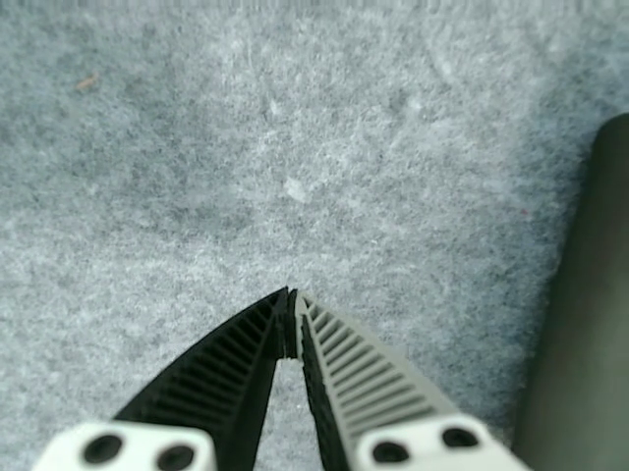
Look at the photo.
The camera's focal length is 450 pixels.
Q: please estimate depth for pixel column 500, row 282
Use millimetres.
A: 140 mm.
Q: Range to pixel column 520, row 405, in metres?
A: Looks like 0.158 m.
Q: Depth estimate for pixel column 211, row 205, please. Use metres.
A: Approximately 0.129 m.
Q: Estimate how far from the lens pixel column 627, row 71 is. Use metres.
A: It's 0.112 m away.
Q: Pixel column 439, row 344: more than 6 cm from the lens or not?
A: yes
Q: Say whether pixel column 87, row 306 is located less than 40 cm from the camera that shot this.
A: yes
